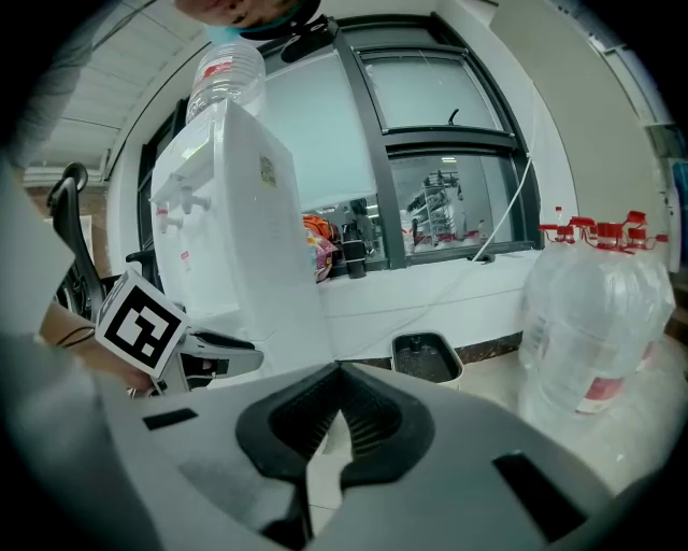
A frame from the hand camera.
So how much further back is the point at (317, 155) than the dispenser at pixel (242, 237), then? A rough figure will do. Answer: About 556 millimeters.
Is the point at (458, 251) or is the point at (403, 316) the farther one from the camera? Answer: The farther one is the point at (458, 251).
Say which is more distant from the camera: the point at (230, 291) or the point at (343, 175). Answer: The point at (343, 175) lies farther out.
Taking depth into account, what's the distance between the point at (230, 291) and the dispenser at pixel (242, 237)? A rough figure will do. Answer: The distance is about 101 millimeters.
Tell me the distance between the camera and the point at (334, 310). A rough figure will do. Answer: It's about 569 millimeters away.
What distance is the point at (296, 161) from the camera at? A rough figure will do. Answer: Its depth is about 796 millimeters.
